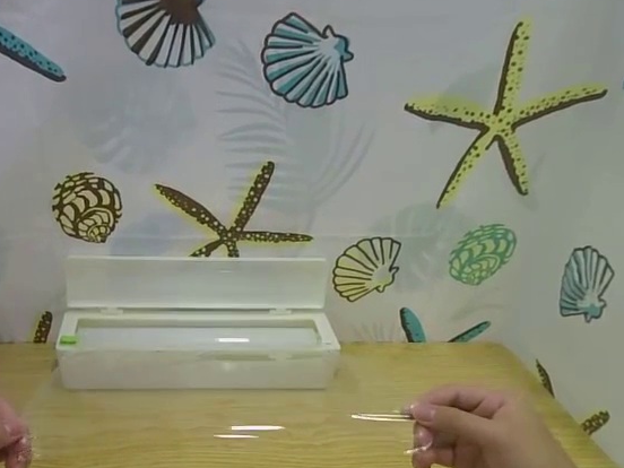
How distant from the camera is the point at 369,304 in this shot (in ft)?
2.644

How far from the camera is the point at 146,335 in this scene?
2.216 feet

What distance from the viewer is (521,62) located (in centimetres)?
68.5

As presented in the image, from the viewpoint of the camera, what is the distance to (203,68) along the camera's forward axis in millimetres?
598

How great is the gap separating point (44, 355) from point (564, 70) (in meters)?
0.711

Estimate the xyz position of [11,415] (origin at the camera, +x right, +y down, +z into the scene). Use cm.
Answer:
(-20.4, 13.6, 34.6)

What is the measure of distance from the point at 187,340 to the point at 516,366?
452 millimetres

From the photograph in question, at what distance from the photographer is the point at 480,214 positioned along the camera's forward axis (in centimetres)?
77.1

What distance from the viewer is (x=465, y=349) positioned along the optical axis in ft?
2.823

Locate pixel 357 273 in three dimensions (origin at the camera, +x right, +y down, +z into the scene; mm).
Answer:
(58, 59, 776)

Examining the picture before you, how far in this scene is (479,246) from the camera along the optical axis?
79.2cm

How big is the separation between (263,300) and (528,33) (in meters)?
0.424

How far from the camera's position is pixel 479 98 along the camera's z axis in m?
0.696

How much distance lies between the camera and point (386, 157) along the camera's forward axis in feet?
2.311

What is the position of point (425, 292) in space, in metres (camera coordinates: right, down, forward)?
(0.151, 0.091, 0.817)

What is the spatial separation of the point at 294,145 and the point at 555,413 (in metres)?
0.477

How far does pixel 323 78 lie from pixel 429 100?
124 mm
